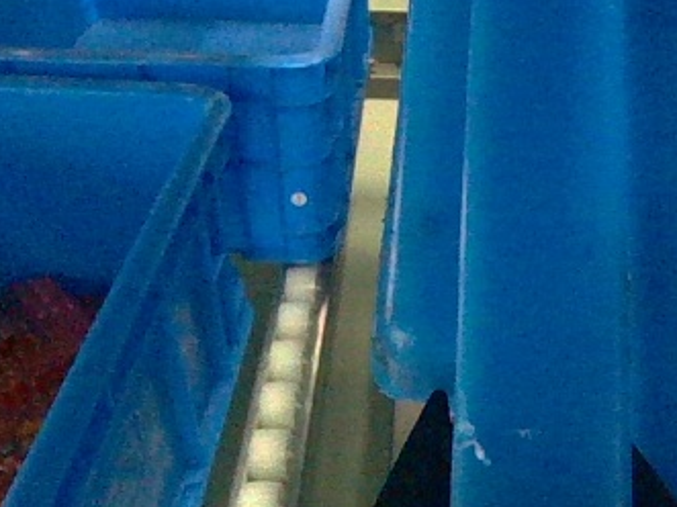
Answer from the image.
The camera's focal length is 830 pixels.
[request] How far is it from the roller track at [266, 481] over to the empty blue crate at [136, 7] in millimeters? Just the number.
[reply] 589
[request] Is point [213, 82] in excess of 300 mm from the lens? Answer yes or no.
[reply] yes
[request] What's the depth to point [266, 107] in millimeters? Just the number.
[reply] 519
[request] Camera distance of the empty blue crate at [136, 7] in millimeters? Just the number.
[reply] 887
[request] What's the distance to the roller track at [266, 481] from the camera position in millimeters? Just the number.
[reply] 478
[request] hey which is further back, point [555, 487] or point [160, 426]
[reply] point [160, 426]
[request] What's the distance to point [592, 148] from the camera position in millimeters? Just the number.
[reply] 77
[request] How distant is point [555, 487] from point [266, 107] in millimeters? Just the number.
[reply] 468
